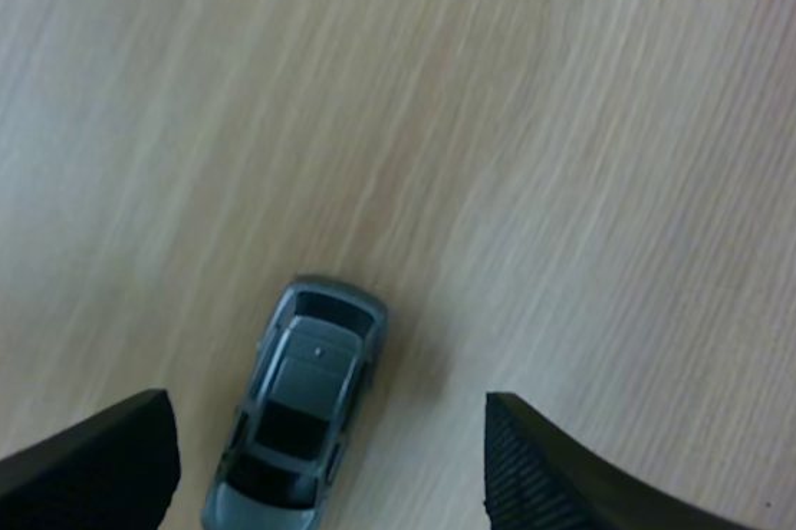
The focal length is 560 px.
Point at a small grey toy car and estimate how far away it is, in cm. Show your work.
Position in the image: (292, 417)
Edge pixels: (240, 404), (344, 440)
Span in pixels = sqrt((344 - 240)^2 + (440 - 404)^2) = 110 px
Actual span: about 2.5 cm
Distance = focal length * actual span / span in pixels = 560 * 2.5 / 110 = 12.7 cm
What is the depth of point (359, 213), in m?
0.137
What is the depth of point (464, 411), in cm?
14.5
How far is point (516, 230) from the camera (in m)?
0.143
